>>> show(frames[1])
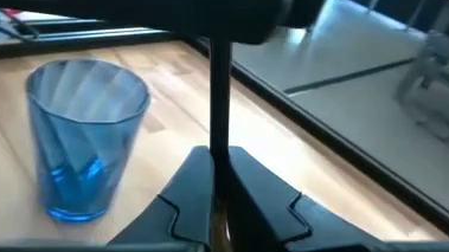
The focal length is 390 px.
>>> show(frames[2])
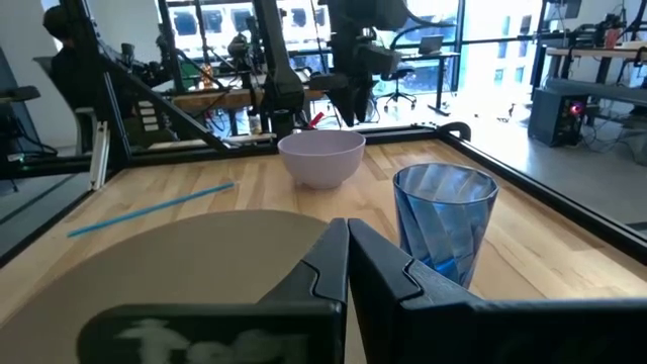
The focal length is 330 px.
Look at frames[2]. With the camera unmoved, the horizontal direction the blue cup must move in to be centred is left.
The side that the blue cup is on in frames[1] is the left.
